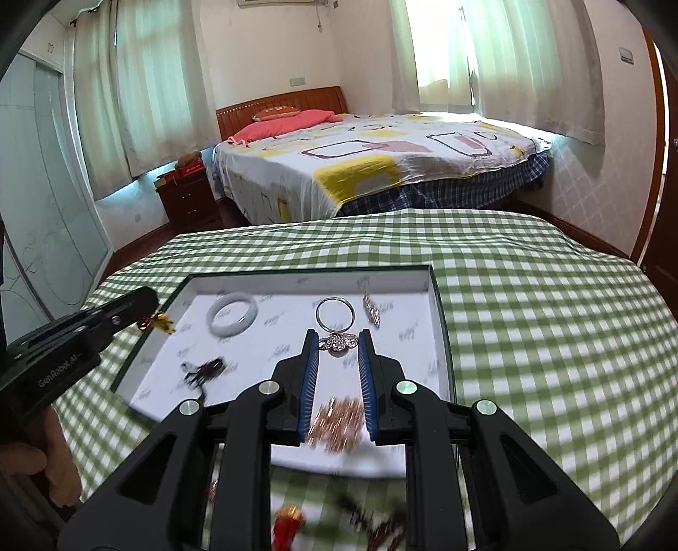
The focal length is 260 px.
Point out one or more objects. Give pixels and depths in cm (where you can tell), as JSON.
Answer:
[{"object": "rose-gold chain", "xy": [339, 426]}, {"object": "green checked cloth", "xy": [530, 304], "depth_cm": 24.5}, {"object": "shallow white-lined tray", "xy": [437, 322], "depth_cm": 23.6}, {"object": "silver earring", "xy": [372, 311], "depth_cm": 27.7}]

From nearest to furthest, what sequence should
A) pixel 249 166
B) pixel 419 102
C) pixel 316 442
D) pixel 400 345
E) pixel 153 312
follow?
1. pixel 153 312
2. pixel 316 442
3. pixel 400 345
4. pixel 249 166
5. pixel 419 102

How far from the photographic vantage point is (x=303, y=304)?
308mm

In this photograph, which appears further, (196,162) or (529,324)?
(196,162)

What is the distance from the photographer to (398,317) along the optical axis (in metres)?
0.268

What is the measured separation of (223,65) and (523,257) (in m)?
2.795

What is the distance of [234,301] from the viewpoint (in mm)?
328

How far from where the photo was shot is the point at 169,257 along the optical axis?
1.588 ft

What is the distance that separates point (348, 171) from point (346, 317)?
40.0 centimetres

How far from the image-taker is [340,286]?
0.308 m

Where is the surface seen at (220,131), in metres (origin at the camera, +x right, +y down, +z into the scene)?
(-1.093, -1.324, 1.987)

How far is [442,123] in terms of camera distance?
1.226m

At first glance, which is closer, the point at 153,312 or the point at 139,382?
the point at 153,312

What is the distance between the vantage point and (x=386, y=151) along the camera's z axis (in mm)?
638

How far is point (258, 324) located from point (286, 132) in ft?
6.422

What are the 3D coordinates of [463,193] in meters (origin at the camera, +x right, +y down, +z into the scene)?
(0.419, -0.270, 0.780)

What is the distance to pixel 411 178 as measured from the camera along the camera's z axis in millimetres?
638

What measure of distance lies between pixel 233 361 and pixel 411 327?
19.0 centimetres
